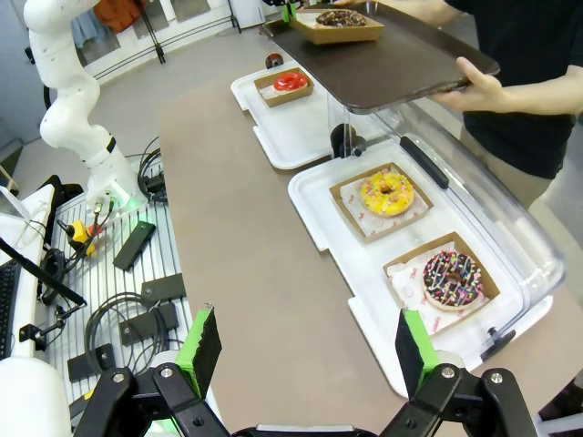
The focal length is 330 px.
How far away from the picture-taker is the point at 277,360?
46.0cm

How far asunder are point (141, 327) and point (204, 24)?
11.705ft

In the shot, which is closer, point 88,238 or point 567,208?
point 88,238

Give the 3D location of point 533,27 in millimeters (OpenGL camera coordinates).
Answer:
(386, 323, -367)

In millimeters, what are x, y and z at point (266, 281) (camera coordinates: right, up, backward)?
(-49, -93, -541)

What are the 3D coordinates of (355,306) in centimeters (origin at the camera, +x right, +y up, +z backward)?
(8.6, -11.7, -46.5)

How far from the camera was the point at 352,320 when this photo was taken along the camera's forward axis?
0.477 meters

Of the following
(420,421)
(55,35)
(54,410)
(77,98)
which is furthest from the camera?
(77,98)

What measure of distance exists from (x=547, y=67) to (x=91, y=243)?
113.2 centimetres

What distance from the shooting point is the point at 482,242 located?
0.500m

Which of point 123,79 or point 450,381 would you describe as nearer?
point 450,381

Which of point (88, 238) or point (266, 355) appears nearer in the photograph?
point (266, 355)

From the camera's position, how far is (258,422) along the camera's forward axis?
40.9 centimetres

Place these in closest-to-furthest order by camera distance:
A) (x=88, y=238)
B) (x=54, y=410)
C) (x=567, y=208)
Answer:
(x=54, y=410) < (x=88, y=238) < (x=567, y=208)

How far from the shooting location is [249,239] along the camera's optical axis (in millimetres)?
595

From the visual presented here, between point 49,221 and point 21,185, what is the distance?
7.750ft

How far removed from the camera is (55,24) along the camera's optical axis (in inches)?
17.47

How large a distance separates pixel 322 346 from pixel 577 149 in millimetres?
2249

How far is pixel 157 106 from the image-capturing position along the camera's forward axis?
2.497 meters

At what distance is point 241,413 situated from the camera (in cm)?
42.1

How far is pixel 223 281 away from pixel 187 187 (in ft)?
0.869

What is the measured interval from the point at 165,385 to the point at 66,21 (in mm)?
744

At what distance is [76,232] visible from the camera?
2.585 feet
